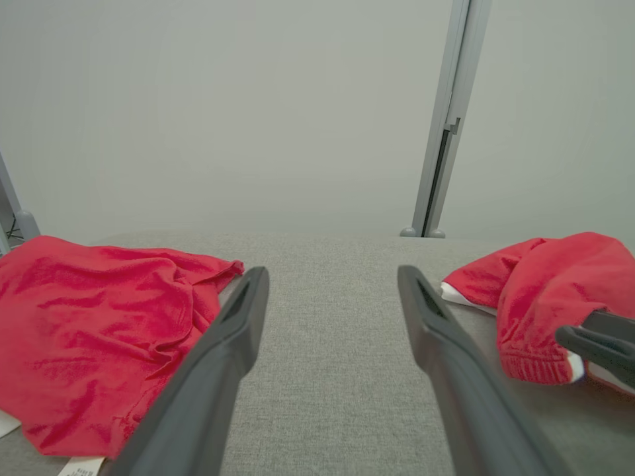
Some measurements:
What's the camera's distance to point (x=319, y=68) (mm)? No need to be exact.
Estimated at 657mm.
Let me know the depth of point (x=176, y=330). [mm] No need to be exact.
Roughly 257mm.
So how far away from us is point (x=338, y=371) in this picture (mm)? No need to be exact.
Point (x=338, y=371) sits about 240mm away.
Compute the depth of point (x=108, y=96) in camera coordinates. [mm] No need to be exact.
697mm or so.
